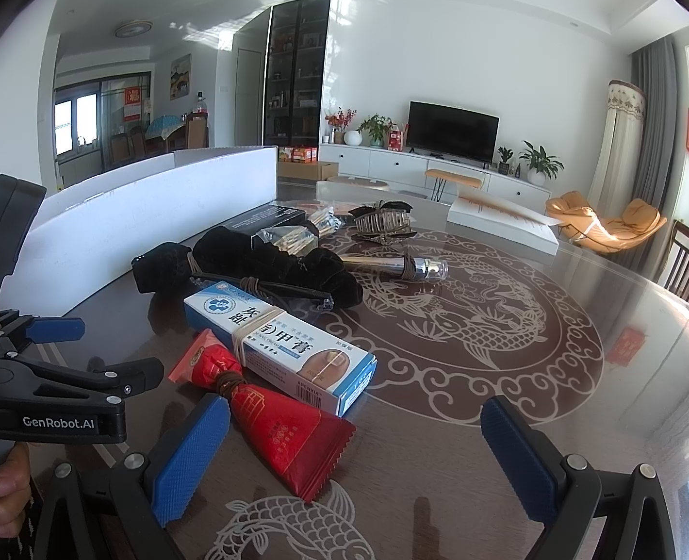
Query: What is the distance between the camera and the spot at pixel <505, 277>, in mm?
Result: 321
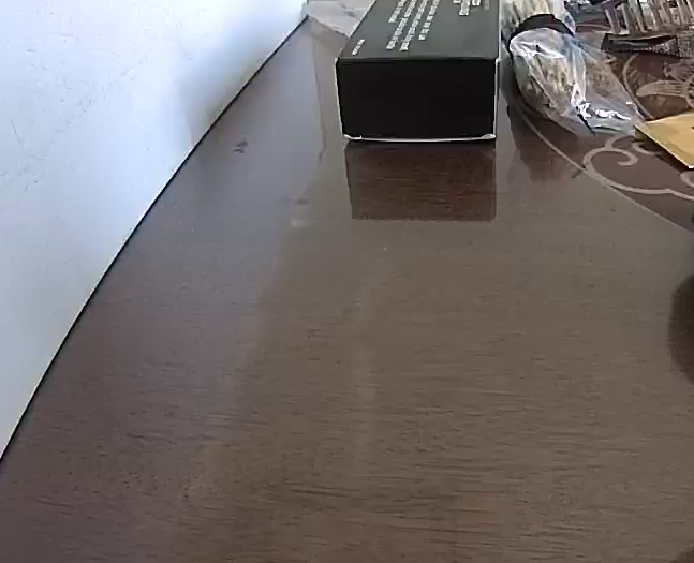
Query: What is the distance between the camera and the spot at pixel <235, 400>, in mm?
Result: 152
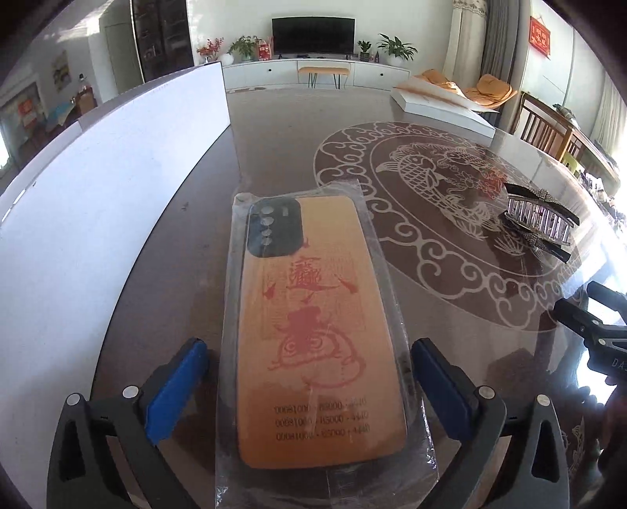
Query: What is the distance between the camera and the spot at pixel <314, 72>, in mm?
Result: 1803
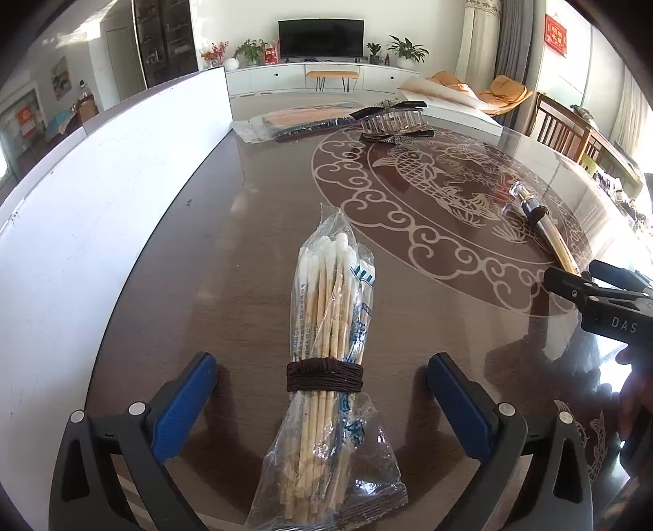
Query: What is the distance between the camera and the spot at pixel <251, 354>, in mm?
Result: 115
